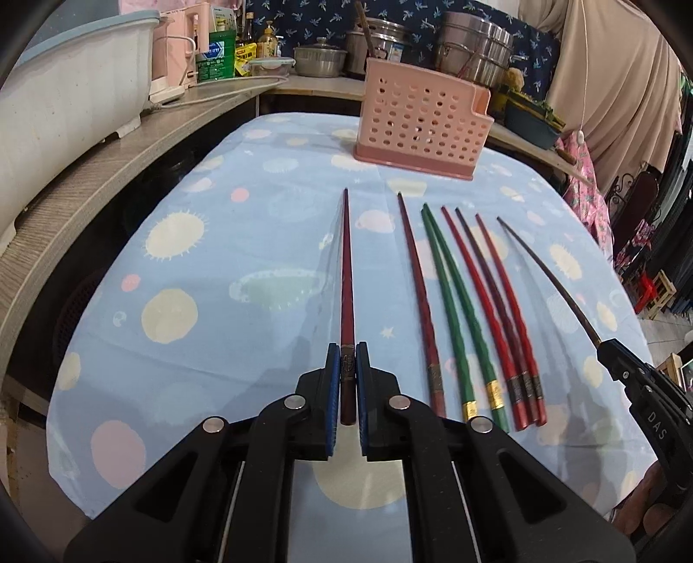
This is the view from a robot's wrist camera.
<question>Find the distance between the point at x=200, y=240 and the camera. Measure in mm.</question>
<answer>Looks like 211 millimeters.</answer>
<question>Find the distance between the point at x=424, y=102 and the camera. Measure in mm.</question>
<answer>Looks like 274 millimeters.</answer>
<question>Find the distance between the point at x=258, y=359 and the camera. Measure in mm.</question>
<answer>Looks like 153 millimeters.</answer>
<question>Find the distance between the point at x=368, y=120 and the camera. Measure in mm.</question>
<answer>Looks like 302 millimeters.</answer>
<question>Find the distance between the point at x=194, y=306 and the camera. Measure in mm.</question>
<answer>Looks like 169 millimeters.</answer>
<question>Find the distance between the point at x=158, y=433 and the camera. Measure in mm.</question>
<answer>Looks like 108 millimeters.</answer>
